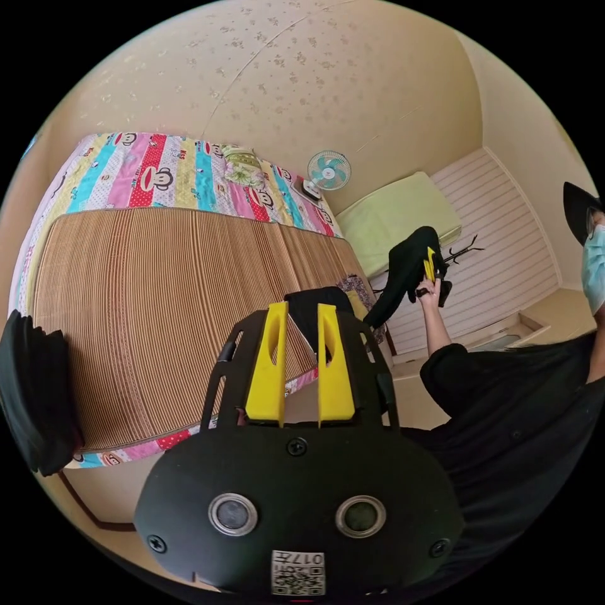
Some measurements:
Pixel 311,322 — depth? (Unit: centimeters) 75.4
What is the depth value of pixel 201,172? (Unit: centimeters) 70.5
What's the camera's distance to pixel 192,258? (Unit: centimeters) 57.4
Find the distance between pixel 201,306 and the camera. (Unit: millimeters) 548
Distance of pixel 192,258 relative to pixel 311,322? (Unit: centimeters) 54.4
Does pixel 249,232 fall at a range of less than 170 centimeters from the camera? Yes.
